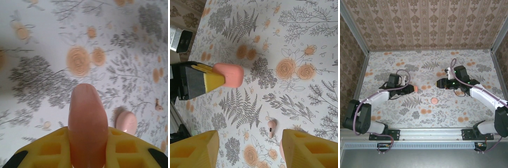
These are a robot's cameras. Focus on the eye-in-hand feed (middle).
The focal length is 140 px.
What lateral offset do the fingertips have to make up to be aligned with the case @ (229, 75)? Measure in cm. 3.5cm to the left
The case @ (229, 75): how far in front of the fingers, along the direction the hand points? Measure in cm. 16.5cm
